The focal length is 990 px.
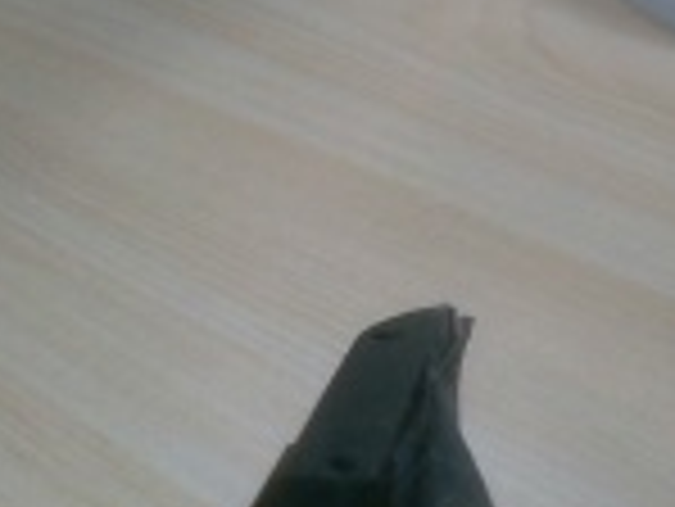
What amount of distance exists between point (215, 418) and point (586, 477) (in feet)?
0.234

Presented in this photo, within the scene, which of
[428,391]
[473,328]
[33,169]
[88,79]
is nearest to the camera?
[428,391]

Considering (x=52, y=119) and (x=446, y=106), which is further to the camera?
(x=52, y=119)

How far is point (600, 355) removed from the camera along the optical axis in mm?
177

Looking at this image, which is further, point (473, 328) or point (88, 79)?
point (88, 79)

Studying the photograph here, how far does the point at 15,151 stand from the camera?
26.9cm

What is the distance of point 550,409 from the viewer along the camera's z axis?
17.2cm

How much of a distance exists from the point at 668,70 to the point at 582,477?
0.113 metres

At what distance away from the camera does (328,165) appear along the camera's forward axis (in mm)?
235

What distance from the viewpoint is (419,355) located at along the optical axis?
91 millimetres

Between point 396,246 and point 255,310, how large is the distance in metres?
0.031

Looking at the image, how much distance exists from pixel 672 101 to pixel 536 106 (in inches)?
1.26

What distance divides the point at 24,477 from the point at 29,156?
9.8 centimetres

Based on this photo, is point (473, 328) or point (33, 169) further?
point (33, 169)

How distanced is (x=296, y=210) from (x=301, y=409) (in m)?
0.055

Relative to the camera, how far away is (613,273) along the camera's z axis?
190mm

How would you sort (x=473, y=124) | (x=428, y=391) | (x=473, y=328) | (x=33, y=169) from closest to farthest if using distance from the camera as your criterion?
(x=428, y=391) < (x=473, y=328) < (x=473, y=124) < (x=33, y=169)

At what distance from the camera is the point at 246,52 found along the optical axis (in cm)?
27.6

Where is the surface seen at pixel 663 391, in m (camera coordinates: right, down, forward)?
(0.058, 0.025, 0.168)

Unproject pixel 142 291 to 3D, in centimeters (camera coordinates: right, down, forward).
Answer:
(-3.9, 0.9, 22.1)

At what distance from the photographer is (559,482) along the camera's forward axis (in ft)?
0.530

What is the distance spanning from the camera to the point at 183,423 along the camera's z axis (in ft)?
0.634

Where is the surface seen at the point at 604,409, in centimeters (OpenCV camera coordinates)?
(4.7, 2.8, 16.9)
